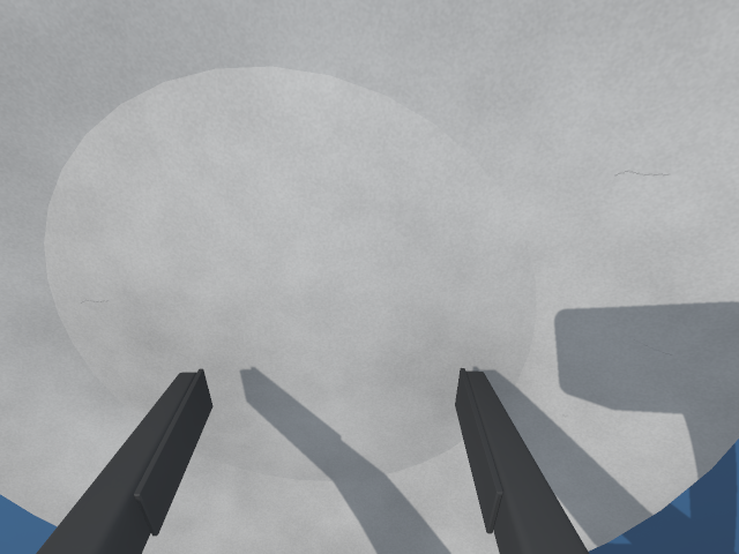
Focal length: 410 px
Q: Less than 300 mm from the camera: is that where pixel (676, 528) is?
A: Yes
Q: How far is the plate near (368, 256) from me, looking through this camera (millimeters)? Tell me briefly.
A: Somewhere near 113 mm.
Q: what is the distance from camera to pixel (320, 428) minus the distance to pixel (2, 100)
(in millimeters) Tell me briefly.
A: It's 56 mm deeper.
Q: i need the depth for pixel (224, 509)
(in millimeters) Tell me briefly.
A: 169 mm or so.
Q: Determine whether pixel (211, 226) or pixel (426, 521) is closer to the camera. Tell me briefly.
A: Looks like pixel (211, 226).
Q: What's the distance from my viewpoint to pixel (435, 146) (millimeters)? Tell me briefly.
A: Its depth is about 97 mm.
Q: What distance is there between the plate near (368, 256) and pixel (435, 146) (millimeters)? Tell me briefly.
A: About 34 mm, straight-line.
